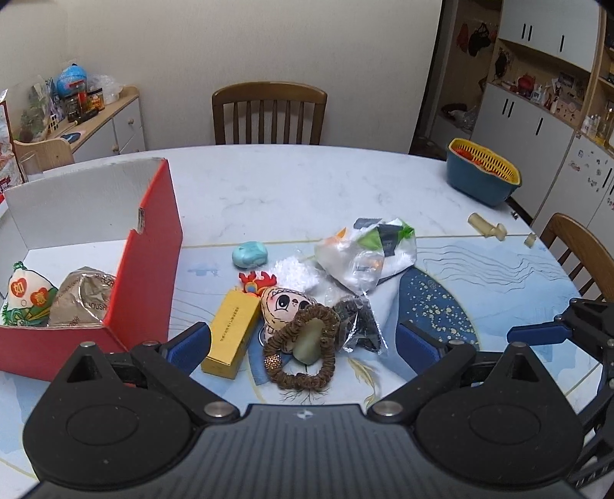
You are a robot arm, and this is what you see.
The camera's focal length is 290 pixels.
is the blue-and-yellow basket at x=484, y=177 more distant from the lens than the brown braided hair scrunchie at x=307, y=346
yep
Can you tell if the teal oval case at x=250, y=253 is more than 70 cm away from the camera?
nope
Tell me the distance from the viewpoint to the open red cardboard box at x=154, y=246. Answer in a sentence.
By my estimate, the open red cardboard box at x=154, y=246 is 23 cm from the camera.
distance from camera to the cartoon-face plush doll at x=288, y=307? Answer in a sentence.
The cartoon-face plush doll at x=288, y=307 has a depth from the camera of 24 cm.
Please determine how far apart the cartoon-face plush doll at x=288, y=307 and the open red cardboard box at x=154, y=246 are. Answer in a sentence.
The distance from the cartoon-face plush doll at x=288, y=307 to the open red cardboard box at x=154, y=246 is 13 cm.
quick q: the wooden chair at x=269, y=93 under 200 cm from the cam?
yep
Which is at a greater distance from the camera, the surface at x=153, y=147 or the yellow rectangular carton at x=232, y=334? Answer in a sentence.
Out of the surface at x=153, y=147 and the yellow rectangular carton at x=232, y=334, the one further from the camera is the surface at x=153, y=147.
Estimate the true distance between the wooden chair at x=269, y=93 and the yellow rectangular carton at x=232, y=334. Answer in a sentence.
Measured point to point, the wooden chair at x=269, y=93 and the yellow rectangular carton at x=232, y=334 are 105 cm apart.
